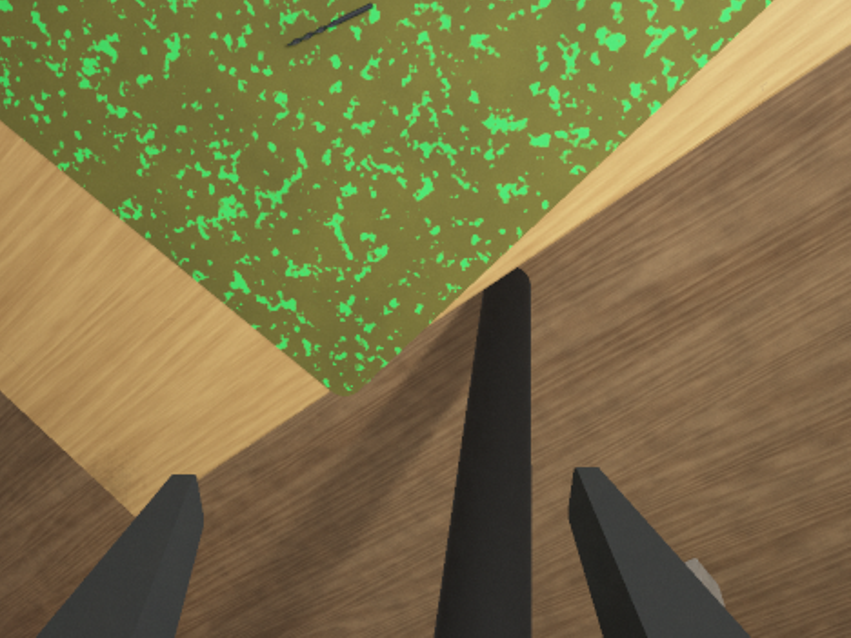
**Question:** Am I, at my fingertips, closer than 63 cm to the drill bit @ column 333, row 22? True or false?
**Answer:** true

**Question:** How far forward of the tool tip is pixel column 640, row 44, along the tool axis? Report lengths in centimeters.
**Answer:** I'd say 26.1 cm.

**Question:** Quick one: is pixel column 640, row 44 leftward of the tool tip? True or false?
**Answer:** false

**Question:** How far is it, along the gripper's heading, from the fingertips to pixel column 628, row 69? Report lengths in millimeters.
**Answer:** Still 262 mm.

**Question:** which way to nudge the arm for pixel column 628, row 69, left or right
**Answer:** For pixel column 628, row 69, it's right.

